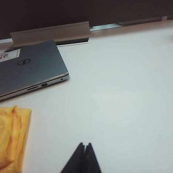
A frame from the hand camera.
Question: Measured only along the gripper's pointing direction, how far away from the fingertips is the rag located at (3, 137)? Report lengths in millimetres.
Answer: 119 mm

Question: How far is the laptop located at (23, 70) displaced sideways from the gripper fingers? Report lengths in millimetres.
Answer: 220 mm left

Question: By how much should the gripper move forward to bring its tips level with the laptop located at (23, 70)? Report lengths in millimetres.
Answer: 358 mm

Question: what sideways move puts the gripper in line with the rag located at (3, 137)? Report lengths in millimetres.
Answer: 152 mm left

